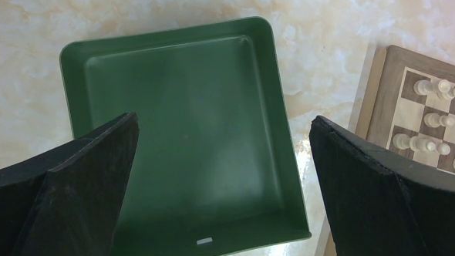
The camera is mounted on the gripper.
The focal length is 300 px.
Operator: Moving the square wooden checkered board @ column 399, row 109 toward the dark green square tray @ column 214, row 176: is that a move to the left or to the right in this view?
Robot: left
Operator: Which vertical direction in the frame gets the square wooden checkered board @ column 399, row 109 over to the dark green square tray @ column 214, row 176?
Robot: down
